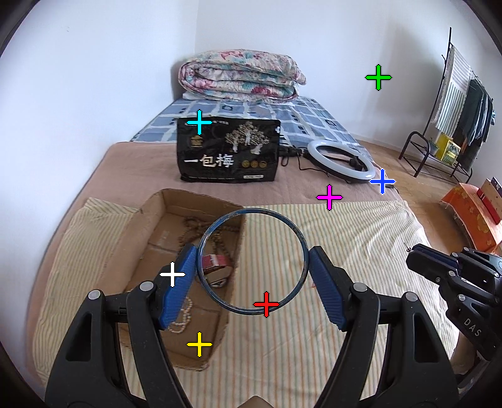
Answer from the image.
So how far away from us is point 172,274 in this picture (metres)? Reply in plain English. The camera is separated from point 172,274 by 0.082 metres.
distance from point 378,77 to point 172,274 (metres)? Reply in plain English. Point 172,274 lies at a distance from point 378,77 of about 2.046 metres.
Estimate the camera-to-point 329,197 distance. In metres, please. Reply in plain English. The range from the camera to point 329,197 is 0.464 metres.
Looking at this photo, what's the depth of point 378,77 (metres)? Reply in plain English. Seen from the camera, point 378,77 lies at a depth of 1.250 metres.
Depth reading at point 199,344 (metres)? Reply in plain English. The depth of point 199,344 is 0.199 metres.
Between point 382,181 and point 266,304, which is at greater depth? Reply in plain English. Comparing point 382,181 with point 266,304, the object at greater depth is point 382,181.
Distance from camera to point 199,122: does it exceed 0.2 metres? yep
